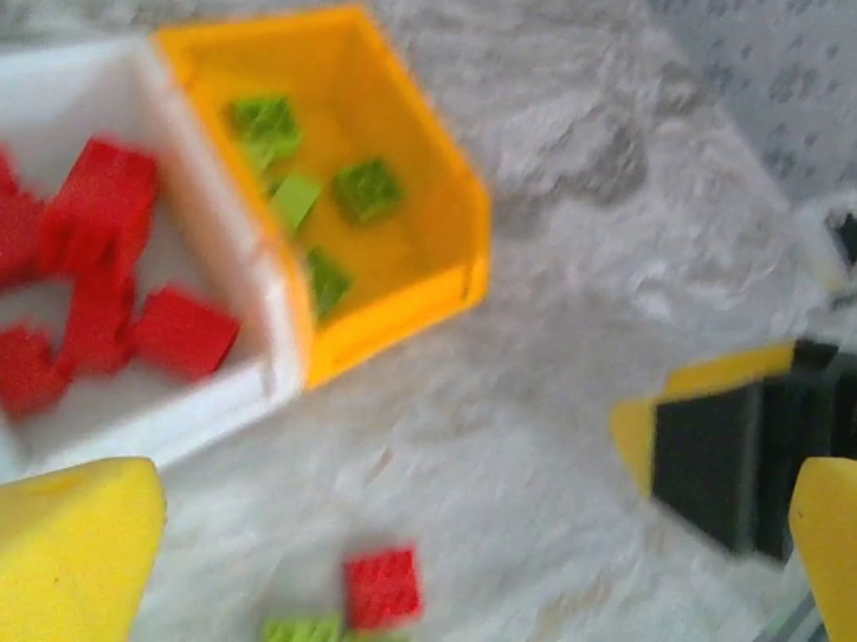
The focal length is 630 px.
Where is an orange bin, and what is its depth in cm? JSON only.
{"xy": [415, 263], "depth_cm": 39.0}
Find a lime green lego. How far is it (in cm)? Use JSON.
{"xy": [369, 190], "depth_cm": 37.9}
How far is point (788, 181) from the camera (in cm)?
66.6
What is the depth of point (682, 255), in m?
0.500
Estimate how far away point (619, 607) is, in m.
0.349
